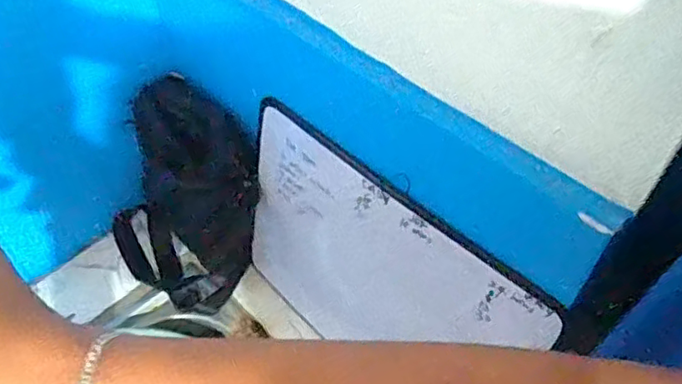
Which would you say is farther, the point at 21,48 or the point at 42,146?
the point at 42,146

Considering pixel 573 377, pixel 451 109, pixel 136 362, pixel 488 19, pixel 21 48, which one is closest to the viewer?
pixel 136 362

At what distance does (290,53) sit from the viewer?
1.984 ft

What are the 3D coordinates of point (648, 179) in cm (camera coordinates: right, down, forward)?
(20.4, -0.8, 40.2)

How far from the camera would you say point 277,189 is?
739 millimetres

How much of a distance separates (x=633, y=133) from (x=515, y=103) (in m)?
0.084

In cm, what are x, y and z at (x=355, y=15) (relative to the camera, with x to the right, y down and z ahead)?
(1.2, -14.7, 50.7)

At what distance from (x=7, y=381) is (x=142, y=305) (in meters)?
0.644

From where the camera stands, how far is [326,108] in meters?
0.608

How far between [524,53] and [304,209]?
0.367 m

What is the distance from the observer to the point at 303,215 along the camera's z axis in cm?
72.5

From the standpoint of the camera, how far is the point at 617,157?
0.408m

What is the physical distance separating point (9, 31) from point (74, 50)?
0.074 meters

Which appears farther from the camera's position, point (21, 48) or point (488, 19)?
point (21, 48)

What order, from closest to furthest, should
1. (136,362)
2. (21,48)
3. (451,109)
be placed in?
(136,362), (451,109), (21,48)

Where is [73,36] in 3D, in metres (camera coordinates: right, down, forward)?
(-0.315, -0.183, 0.715)

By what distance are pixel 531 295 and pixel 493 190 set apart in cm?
10.4

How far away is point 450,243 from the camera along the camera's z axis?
56.6 cm

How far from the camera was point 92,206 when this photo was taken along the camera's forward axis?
0.829 metres

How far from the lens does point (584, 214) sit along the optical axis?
442mm

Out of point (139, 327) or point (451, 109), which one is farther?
point (139, 327)

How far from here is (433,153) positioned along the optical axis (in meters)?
0.527

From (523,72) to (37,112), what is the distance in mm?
581
